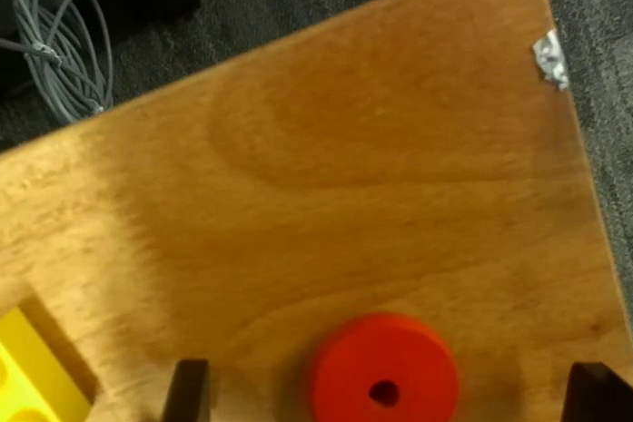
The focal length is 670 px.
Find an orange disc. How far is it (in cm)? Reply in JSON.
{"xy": [387, 356], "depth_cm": 15.5}
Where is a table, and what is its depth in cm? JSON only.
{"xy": [262, 139], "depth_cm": 15.0}
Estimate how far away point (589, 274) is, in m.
0.161
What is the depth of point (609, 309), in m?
0.164
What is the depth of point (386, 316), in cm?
15.8
